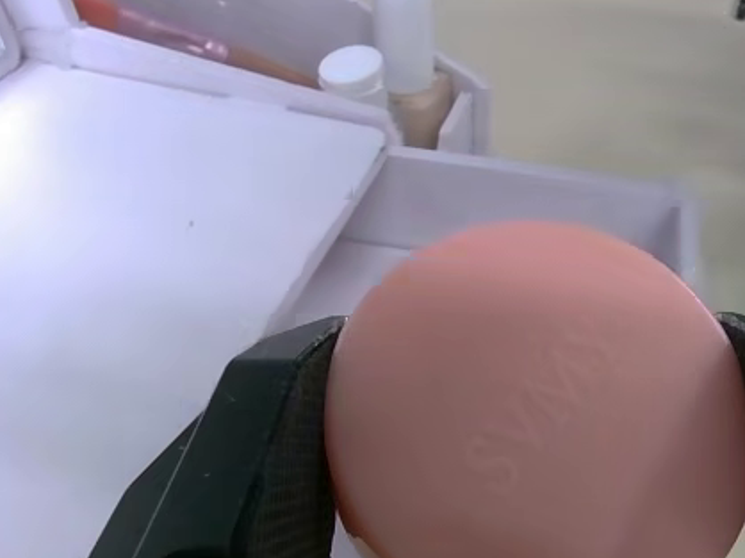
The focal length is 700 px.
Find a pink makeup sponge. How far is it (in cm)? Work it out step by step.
Location: (540, 426)
Edges: (334, 477), (744, 392)
Size in pixels = √((744 − 334)² + (477 − 392)²) = 419 px
Physical size ≈ 4.9 cm
Distance from the camera = focal length × physical size ÷ size in pixels = 700 × 4.9 ÷ 419 = 8.2 cm
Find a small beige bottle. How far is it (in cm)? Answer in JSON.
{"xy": [421, 97], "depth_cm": 30.1}
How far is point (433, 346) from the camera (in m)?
0.084
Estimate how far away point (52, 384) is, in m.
0.154
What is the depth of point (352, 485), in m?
0.076
